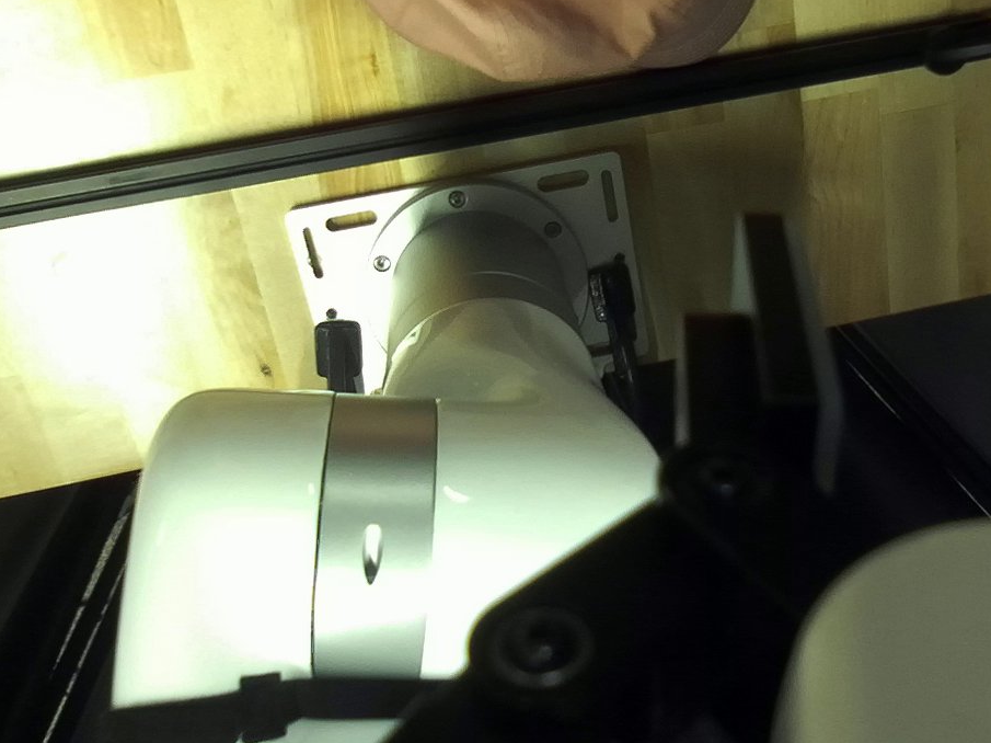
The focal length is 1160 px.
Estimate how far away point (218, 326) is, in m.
0.661
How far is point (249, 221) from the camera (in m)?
0.641
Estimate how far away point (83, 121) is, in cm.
60.9
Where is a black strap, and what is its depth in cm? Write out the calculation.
Location: (231, 708)
Opposite edges: (103, 737), (419, 679)
Apparent span = √((419 − 103)² + (737 − 679)²) = 321 px
Real span ≈ 9.7 cm
Distance from the camera = focal length × real span ÷ apparent span = 1160 × 9.7 ÷ 321 = 35.1 cm
